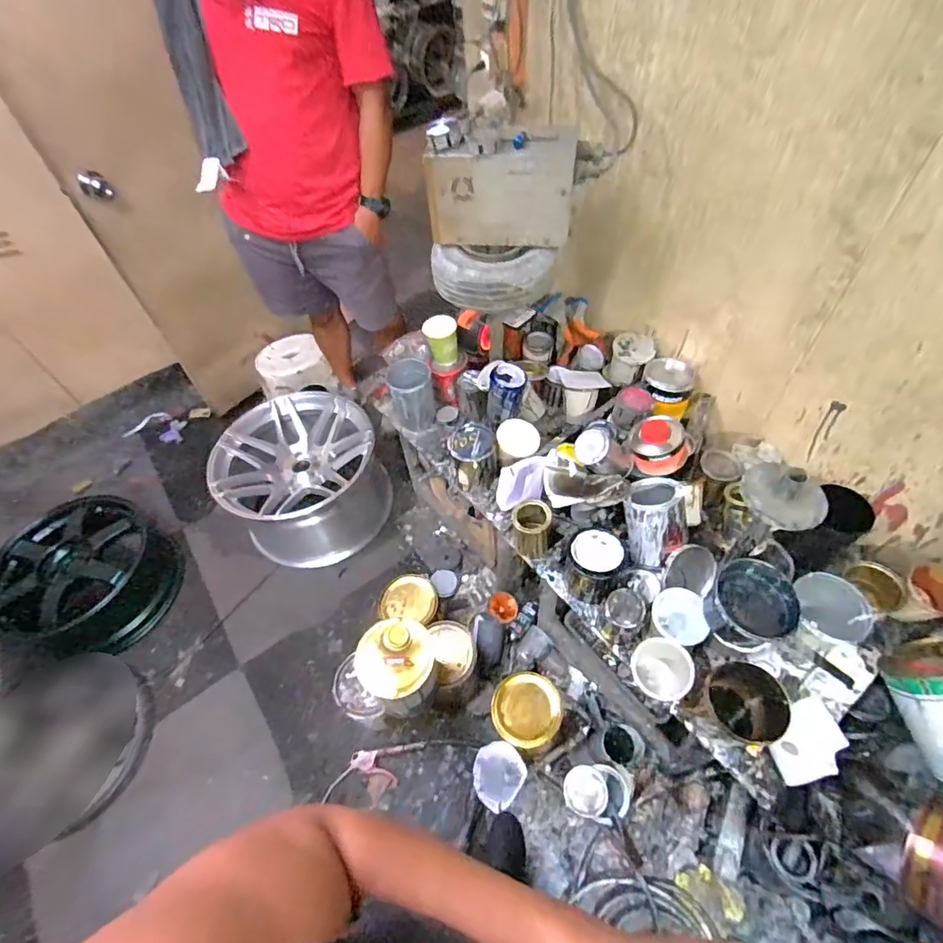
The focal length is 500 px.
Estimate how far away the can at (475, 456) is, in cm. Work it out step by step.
Edges: (469, 421), (469, 490)
Actual size ≈ 15.0 cm
Apparent size = 490 - 421 = 69 px
Distance = focal length × actual size / apparent size = 500 × 15.0 / 69 = 108.7 cm
